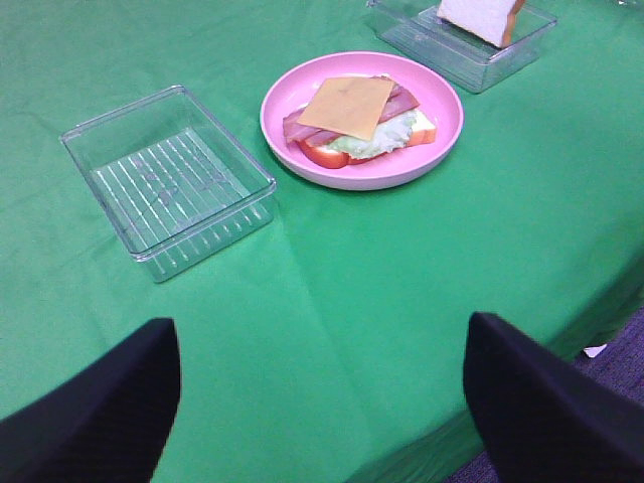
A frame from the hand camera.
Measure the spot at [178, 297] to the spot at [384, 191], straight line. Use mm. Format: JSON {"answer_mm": 216}
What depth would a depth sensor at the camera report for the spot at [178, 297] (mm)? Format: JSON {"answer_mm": 418}
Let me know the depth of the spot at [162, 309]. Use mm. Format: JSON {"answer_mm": 411}
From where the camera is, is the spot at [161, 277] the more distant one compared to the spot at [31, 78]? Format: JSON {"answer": false}
